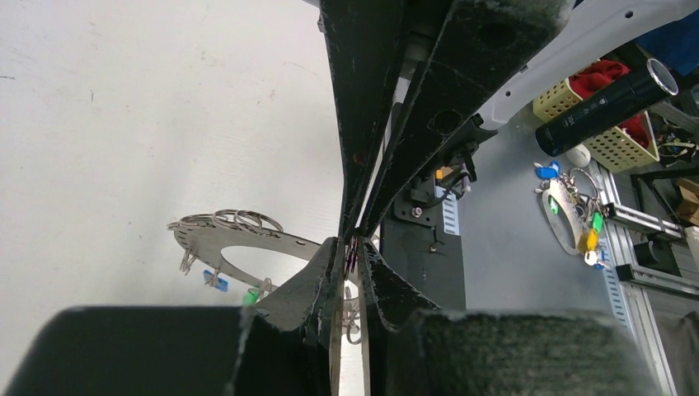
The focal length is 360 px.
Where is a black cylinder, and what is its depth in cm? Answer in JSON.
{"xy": [646, 86], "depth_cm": 54.6}
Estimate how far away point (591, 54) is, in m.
0.341
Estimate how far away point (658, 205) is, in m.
2.573
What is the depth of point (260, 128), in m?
0.440
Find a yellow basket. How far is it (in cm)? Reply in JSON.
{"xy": [615, 148], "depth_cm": 73.1}
